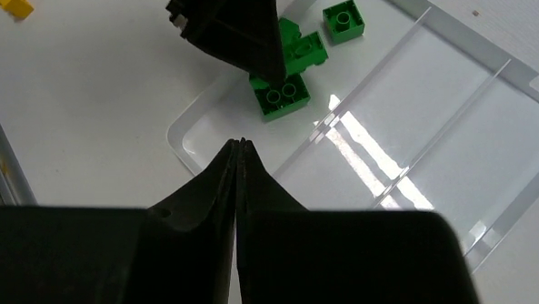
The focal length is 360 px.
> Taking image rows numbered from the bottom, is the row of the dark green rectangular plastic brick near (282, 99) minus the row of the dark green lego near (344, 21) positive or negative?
negative
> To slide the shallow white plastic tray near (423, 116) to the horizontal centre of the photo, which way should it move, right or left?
left
